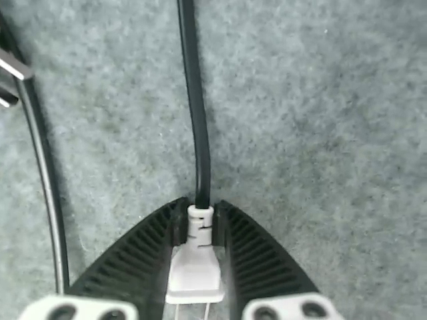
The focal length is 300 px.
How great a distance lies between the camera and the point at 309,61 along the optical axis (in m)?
0.116

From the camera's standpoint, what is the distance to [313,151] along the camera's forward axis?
125mm

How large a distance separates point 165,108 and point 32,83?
4.8 cm

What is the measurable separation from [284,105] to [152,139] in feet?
0.176

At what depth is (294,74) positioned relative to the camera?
11.7 cm

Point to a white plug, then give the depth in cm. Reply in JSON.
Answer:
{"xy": [195, 267], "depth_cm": 11.9}

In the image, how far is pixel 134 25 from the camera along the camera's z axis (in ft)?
0.358

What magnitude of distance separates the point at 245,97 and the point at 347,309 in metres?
0.113

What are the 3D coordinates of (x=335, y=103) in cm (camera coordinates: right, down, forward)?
(5.0, -2.1, 12.1)

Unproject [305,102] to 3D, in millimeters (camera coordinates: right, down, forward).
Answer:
(38, -22, 120)

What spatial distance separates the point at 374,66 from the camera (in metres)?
0.118

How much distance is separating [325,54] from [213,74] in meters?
0.043

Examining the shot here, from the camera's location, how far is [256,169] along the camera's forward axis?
0.125 metres

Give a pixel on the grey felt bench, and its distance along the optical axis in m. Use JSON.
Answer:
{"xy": [320, 100], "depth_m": 0.120}

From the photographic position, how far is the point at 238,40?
11.3 centimetres

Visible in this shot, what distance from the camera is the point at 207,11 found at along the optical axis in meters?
0.110
